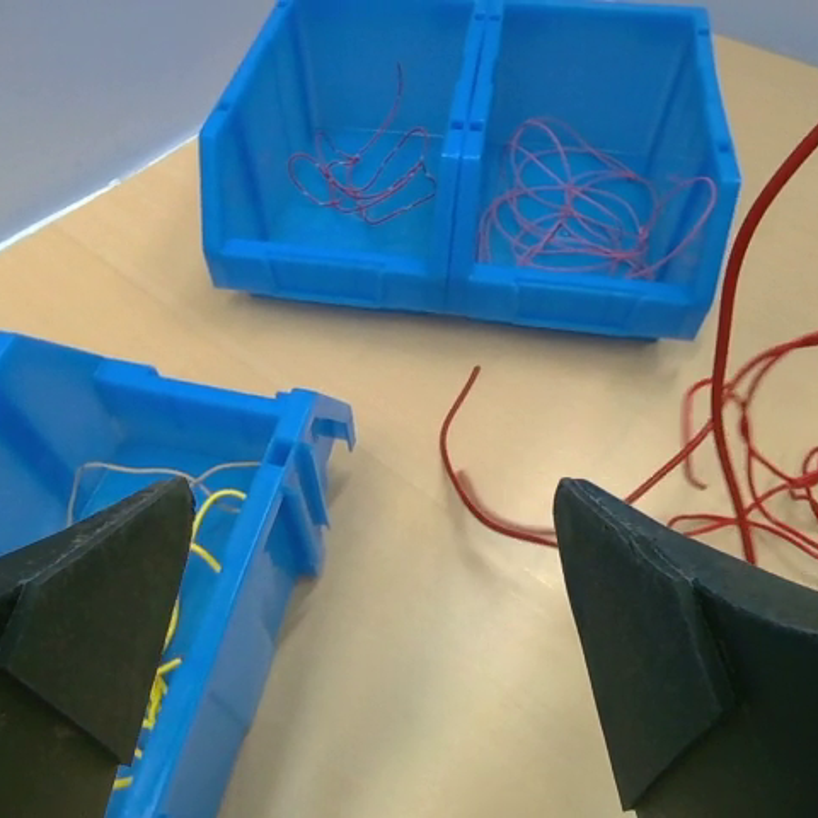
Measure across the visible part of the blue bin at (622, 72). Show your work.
Actual size ~ 29.7 cm
Opposite edges: (202, 136), (738, 179)
Apparent size = sqrt((738 - 202)**2 + (179 - 136)**2) = 538 px
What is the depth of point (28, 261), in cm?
48.4
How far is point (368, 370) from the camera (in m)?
0.422
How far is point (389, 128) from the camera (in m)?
0.561
